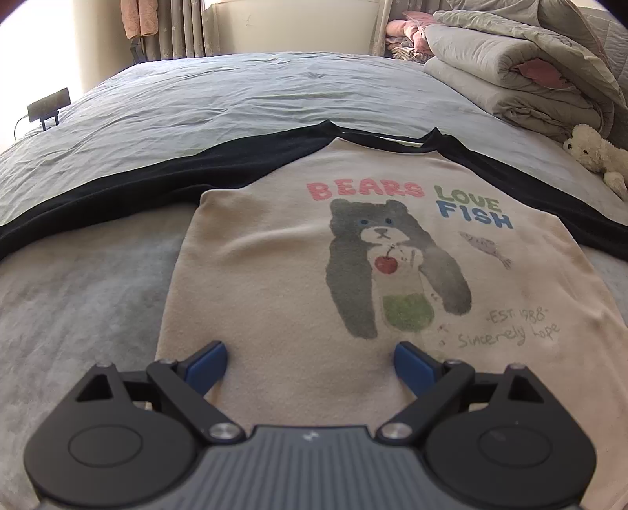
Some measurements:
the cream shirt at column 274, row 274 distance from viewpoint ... 18.4 centimeters
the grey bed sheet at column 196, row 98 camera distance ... 50.1 centimeters
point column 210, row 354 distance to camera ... 12.0 centimeters
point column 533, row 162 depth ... 37.1 centimeters
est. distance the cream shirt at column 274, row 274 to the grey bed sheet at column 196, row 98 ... 53.4 centimeters
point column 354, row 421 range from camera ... 12.5 centimeters
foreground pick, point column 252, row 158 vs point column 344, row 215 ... point column 344, row 215
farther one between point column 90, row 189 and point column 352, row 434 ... point column 90, row 189
